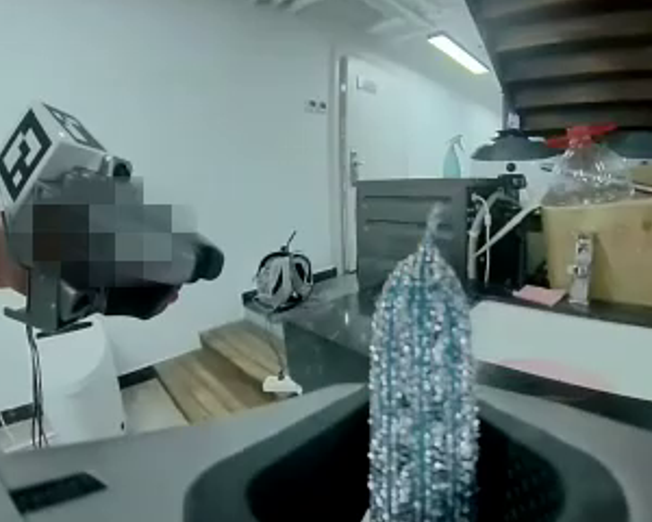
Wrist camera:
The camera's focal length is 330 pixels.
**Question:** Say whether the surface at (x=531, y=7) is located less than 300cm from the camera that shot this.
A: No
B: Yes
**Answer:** B

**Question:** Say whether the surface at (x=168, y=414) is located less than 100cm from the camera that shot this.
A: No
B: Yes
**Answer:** A

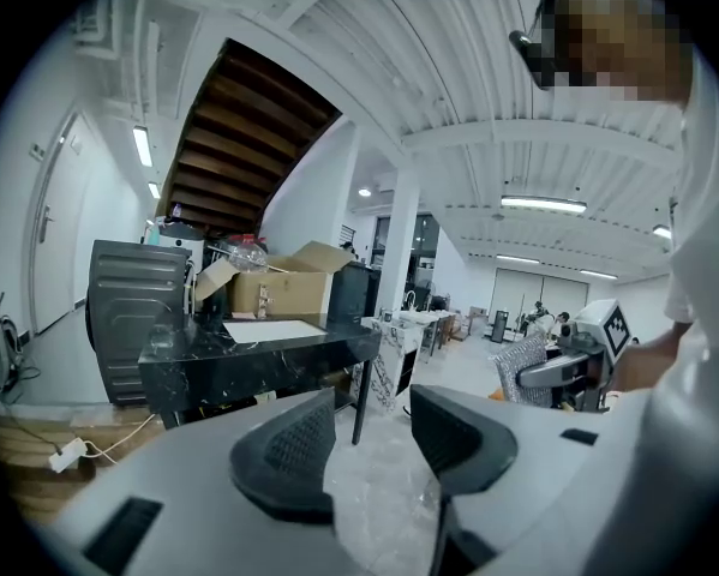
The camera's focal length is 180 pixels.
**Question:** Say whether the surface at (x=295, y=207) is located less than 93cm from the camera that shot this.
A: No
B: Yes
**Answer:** A

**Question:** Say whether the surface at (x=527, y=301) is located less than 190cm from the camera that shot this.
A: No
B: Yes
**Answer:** A

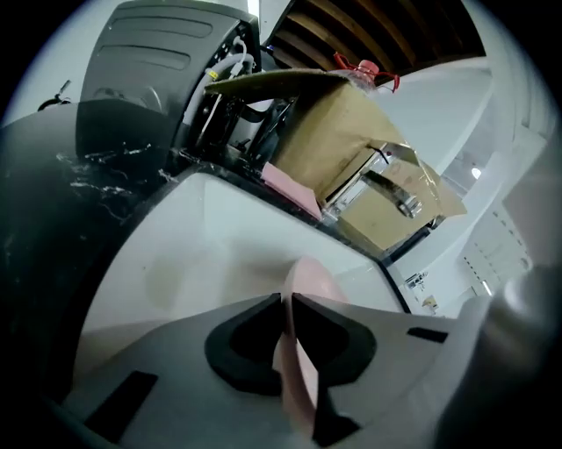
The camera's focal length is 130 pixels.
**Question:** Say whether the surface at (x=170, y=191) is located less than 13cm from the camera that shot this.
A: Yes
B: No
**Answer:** A

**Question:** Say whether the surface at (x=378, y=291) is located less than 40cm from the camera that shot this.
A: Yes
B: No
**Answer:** A

